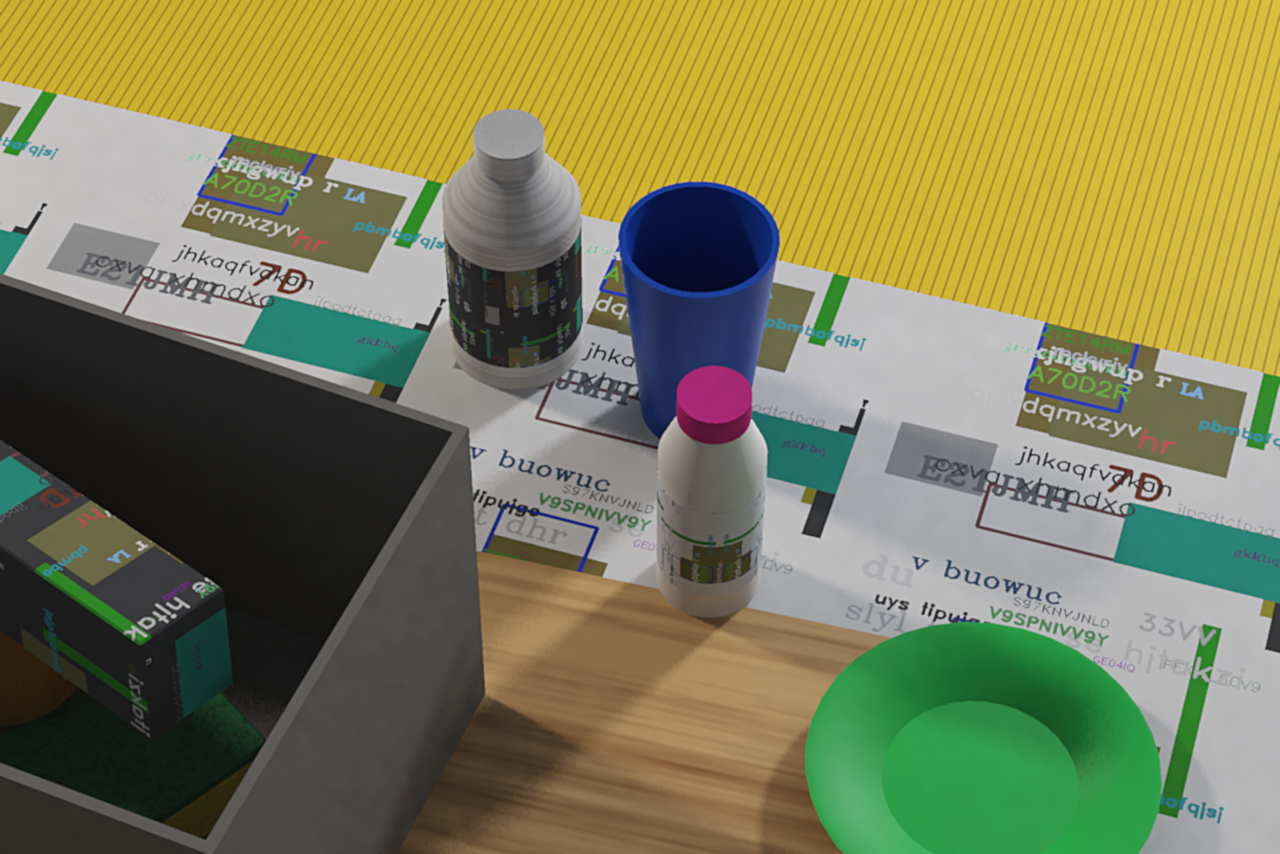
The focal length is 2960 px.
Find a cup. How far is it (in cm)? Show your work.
Position in the image: (694, 258)
Edges: (628, 316), (769, 296)
Span in pixels = sqrt((769 - 628)**2 + (316 - 296)**2) = 142 px
Actual span ~ 6.1 cm
Distance from the camera = focal length * actual span / span in pixels = 2960 * 6.1 / 142 = 127.2 cm
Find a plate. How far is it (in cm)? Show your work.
Position in the image: (981, 749)
Edges: (807, 738), (1153, 738)
Span in pixels = 1153 - 807 = 346 px
Actual span ~ 13.9 cm
Distance from the camera = focal length * actual span / span in pixels = 2960 * 13.9 / 346 = 118.9 cm
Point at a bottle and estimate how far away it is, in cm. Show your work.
Position in the image: (513, 257)
Edges: (445, 251), (581, 247)
Span in pixels = sqrt((581 - 445)**2 + (251 - 247)**2) = 136 px
Actual span ~ 5.9 cm
Distance from the camera = focal length * actual span / span in pixels = 2960 * 5.9 / 136 = 128.4 cm
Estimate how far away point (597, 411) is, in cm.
132.1
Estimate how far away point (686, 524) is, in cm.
120.1
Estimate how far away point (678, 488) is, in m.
1.187
